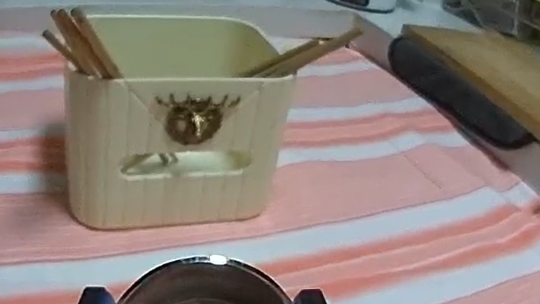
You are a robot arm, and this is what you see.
Find a cream holder. Give the pixel, then the depth in m.

(178, 147), 0.378 metres

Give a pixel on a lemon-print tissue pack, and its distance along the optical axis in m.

Lemon-print tissue pack not found

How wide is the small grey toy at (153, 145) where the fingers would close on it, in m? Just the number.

No small grey toy visible

